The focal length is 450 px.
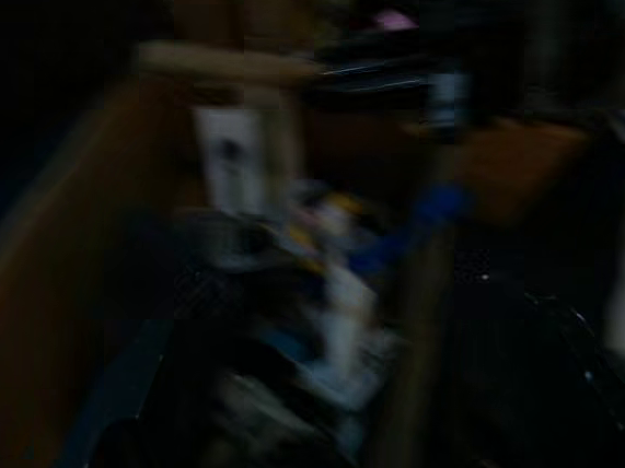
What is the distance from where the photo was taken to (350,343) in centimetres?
32.9

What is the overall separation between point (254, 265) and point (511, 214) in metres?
0.749

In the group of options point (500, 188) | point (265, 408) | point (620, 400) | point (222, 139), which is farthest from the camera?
point (500, 188)

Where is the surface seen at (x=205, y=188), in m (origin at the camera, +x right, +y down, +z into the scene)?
(-0.117, -0.050, 0.492)

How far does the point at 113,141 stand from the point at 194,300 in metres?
0.343

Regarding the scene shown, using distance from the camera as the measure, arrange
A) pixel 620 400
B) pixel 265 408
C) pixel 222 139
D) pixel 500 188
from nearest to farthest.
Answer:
pixel 620 400 < pixel 265 408 < pixel 222 139 < pixel 500 188

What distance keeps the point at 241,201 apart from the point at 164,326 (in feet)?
1.139

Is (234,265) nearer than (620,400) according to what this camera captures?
No

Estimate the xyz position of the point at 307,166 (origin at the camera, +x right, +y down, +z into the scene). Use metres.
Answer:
(-0.005, -0.068, 0.453)

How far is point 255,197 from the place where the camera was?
410mm

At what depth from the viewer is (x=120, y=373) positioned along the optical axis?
71mm

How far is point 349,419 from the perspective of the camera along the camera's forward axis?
30.5 centimetres

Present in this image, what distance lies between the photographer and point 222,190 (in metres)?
0.423

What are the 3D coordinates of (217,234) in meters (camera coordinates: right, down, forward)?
(-0.067, 0.000, 0.319)

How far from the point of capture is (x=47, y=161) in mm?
341

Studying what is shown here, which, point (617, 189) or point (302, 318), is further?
point (617, 189)

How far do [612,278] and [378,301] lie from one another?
762 mm

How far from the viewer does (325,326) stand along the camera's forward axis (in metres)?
0.346

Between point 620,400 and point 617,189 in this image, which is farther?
point 617,189

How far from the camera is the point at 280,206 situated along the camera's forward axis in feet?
1.346

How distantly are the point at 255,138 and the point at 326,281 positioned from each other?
0.145 metres

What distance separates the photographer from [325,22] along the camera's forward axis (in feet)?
2.695
